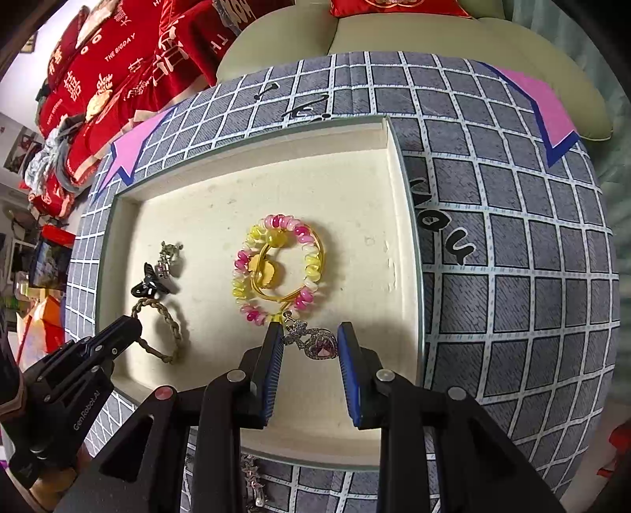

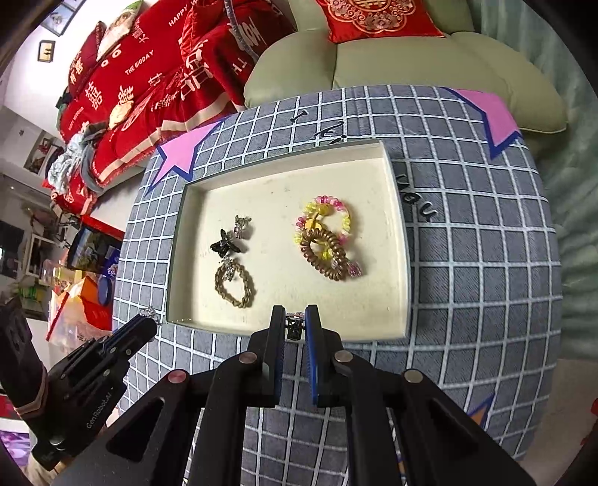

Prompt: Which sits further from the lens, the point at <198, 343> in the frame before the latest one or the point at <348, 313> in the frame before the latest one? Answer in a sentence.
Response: Checking the point at <348, 313> in the frame before the latest one against the point at <198, 343> in the frame before the latest one, the farther from the camera turns out to be the point at <198, 343> in the frame before the latest one.

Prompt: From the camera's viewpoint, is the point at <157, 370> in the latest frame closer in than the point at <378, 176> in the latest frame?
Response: No.

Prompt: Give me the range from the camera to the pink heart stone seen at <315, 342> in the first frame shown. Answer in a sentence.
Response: In camera coordinates, the pink heart stone seen at <315, 342> in the first frame shown has a depth of 12.9 centimetres.

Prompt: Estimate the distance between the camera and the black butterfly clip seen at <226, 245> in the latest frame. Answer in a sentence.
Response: The black butterfly clip seen at <226, 245> in the latest frame is at a depth of 28.0 centimetres.

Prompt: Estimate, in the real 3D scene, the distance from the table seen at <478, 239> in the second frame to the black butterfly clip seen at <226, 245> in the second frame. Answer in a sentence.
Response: The actual distance between the table seen at <478, 239> in the second frame and the black butterfly clip seen at <226, 245> in the second frame is close to 30.0 centimetres.

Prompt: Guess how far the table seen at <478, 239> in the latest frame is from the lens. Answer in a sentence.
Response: The depth at the table seen at <478, 239> in the latest frame is 19.1 centimetres.

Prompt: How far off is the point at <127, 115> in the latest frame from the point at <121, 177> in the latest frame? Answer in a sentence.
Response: distance from the point at <121, 177> in the latest frame to the point at <127, 115> in the latest frame is roughly 46.4 centimetres

